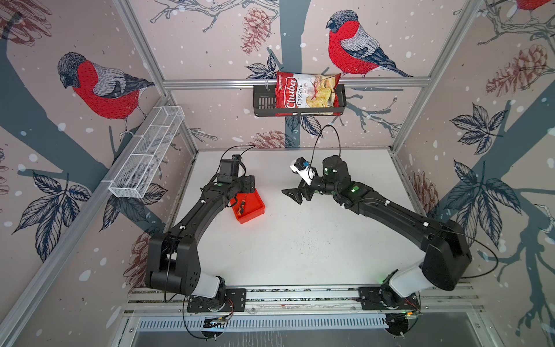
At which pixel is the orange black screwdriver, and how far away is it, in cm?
(240, 211), 95.4 cm
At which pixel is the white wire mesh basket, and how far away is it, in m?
(151, 147), 0.815 m
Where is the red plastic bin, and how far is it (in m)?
(253, 209), 0.945 m
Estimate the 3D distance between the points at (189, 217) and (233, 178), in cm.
20.6
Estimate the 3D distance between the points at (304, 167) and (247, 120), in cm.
59.2
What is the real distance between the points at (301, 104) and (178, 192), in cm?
77.5
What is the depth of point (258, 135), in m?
1.209
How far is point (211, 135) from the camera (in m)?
1.203
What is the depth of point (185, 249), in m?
0.427
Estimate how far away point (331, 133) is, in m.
1.208
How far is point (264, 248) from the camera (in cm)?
87.6
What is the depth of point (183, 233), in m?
0.461
